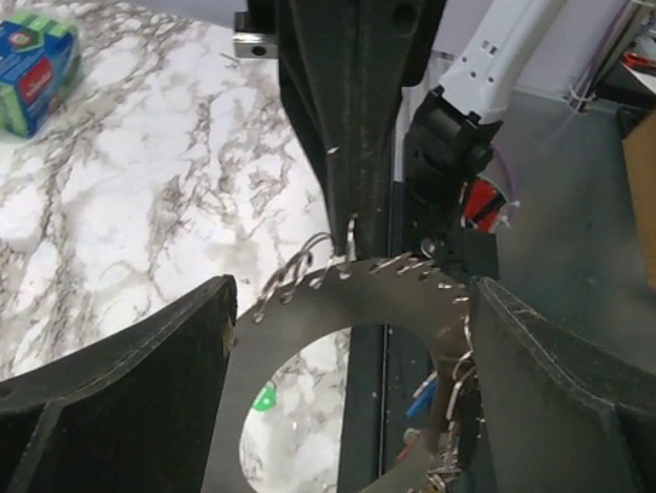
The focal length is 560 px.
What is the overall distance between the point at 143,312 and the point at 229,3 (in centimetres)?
50.9

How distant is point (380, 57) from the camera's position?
17.1cm

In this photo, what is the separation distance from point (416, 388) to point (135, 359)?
463mm

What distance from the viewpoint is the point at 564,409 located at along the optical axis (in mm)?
74

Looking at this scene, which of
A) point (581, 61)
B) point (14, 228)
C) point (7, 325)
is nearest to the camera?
point (7, 325)

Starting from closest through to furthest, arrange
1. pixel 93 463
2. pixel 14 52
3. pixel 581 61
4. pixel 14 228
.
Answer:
pixel 93 463
pixel 14 228
pixel 14 52
pixel 581 61

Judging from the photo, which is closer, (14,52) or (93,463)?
(93,463)

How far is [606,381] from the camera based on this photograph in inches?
3.01

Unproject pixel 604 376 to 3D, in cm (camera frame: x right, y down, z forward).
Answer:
(4.0, 1.9, 7.9)

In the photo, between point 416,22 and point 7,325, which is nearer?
point 416,22

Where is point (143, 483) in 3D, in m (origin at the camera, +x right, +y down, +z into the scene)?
(-0.030, 0.038, 0.095)

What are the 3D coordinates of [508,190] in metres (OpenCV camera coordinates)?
(0.235, -0.073, 0.706)

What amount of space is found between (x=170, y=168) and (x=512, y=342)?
0.574 m

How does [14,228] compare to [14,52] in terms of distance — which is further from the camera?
[14,52]

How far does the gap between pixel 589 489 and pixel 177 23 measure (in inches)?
32.73

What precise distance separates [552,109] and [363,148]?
75.6cm

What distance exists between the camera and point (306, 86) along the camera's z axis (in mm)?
197

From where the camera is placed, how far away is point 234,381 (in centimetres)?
19.2

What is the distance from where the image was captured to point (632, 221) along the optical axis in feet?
2.321

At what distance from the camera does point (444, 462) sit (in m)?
0.237

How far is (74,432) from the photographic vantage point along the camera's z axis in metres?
0.074

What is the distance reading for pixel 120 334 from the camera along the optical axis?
107 millimetres

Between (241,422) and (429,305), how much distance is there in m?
0.080
